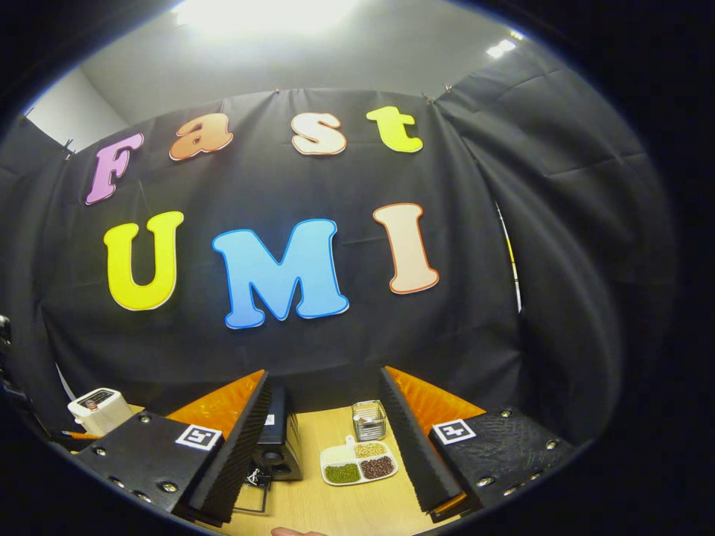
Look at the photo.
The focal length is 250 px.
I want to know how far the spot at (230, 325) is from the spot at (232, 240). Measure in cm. approx. 26.8 centimeters
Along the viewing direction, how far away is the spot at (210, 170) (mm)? approx. 568 millimeters
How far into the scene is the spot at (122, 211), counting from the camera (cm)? approx. 46.5 centimeters
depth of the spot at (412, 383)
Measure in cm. approx. 12.2 centimeters
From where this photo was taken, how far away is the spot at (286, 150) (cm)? approx. 64.0 centimeters
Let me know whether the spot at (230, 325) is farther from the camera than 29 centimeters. yes
